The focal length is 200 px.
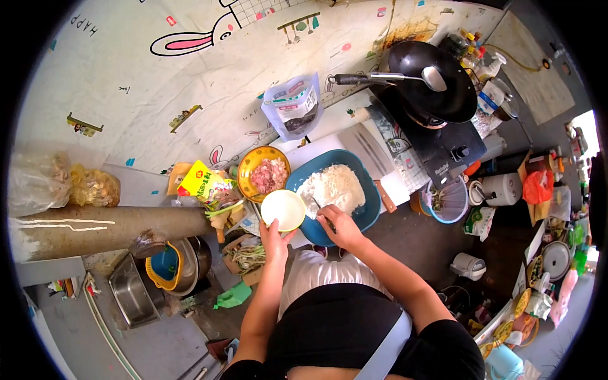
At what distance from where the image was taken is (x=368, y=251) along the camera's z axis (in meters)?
0.406

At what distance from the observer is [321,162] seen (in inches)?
23.81

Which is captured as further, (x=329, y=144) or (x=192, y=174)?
(x=329, y=144)

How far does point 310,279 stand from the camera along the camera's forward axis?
429 mm

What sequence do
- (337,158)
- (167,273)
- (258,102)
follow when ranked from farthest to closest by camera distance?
(167,273) → (337,158) → (258,102)

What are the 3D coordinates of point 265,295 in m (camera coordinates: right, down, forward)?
(-0.089, 0.205, 0.381)

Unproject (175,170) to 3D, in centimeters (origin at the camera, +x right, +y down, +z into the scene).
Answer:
(-39.7, -9.3, 48.7)

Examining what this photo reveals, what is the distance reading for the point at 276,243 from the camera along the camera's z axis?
1.447 feet

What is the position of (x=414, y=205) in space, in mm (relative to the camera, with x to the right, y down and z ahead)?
(712, 29, 1160)

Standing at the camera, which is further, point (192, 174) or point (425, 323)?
point (192, 174)

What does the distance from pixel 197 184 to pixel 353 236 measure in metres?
0.457

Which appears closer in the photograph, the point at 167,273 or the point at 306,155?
the point at 306,155

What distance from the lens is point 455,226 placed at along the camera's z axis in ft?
3.773

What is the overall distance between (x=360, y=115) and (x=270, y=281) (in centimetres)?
62.4

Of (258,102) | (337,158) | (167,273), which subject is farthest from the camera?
(167,273)

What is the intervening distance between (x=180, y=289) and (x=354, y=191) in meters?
1.049

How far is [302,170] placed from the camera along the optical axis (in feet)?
1.961

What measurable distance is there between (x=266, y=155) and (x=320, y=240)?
33.2 cm

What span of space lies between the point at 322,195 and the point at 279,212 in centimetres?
17.8

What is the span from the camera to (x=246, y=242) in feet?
3.964

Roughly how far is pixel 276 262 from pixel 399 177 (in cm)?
49.2

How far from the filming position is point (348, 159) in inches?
22.97

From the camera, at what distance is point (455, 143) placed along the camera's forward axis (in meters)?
0.531
